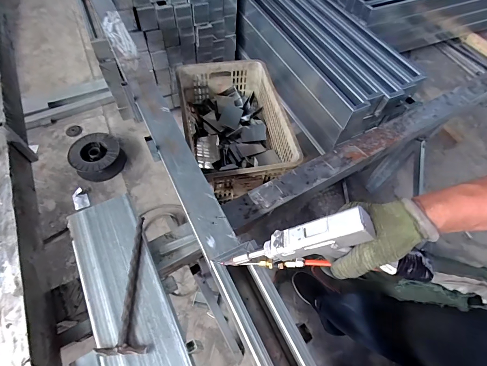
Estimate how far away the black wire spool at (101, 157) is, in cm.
151.9
